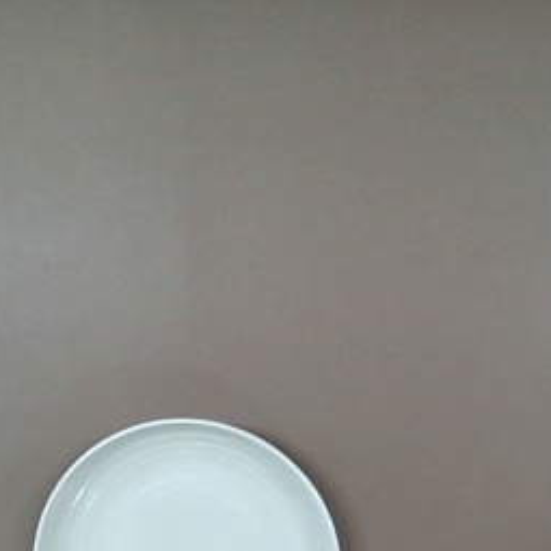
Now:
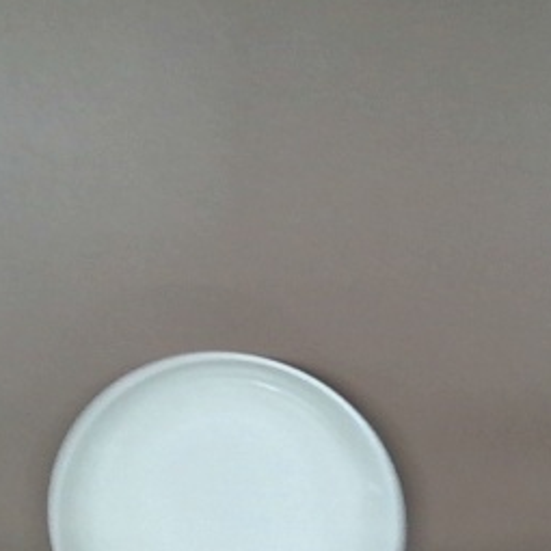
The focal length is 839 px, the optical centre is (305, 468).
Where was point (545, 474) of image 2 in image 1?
[468, 521]
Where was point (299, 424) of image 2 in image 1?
[250, 481]
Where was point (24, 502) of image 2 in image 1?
out of view
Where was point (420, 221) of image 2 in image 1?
[348, 307]
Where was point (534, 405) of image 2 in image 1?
[455, 460]
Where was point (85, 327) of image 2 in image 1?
[66, 402]
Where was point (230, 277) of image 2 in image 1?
[189, 357]
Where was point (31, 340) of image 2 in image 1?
[20, 414]
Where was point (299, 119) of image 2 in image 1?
[244, 227]
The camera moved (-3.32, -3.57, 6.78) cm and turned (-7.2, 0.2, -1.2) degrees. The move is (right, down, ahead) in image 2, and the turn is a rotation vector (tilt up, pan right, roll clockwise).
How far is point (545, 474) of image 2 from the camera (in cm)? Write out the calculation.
Match in image 1: (468, 521)
Lens distortion: small
Without the rotation = (468, 521) rotated by (7.2, -0.2, 1.2) degrees = (465, 419)
Disparity in x = 465 − 545 = -80 px
Pixels from centre = 465 − 305 = 160 px
Depth = (focal length × move right − pixels from centre × move ahead) / disparity = (839 × (-3.32) − 160 × 6.78) / (-80) = (-2785.48 − 1084.8) / (-80) = -3870.28 / (-80) = 48.4 cm
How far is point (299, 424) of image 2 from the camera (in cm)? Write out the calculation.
Match in image 1: (250, 481)
Lens distortion: small
Without the rotation = (250, 481) rotated by (7.2, -0.2, 1.2) degrees = (248, 374)
Disparity in x = 248 − 299 = -51 px
Pixels from centre = 248 − 305 = -57 px
Depth = (focal length × move right − pixels from centre × move ahead) / disparity = (839 × (-3.32) − (-57) × 6.78) / (-51) = (-2785.48 − (-386.46)) / (-51) = -2399.02 / (-51) = 47.0 cm
